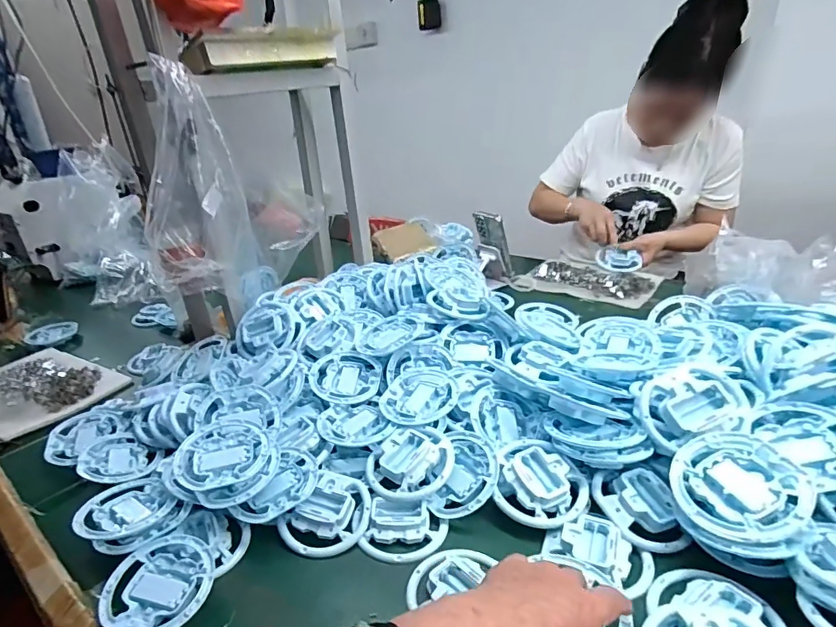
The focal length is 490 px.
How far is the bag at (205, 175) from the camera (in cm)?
77.3
